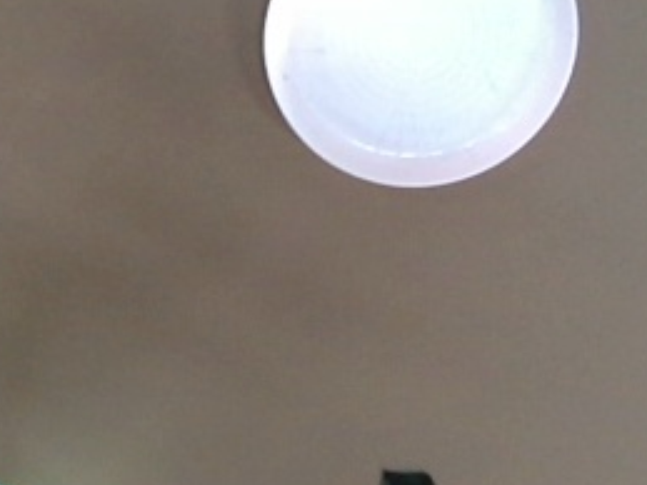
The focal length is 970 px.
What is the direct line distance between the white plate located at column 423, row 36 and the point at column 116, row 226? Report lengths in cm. 24.1 cm
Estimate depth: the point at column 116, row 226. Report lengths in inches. 25.9 in
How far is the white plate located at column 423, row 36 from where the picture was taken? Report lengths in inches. 23.7 in
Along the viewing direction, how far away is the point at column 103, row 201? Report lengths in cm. 64.9 cm
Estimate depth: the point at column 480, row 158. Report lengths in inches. 24.7 in
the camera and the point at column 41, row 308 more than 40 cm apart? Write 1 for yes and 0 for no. 1
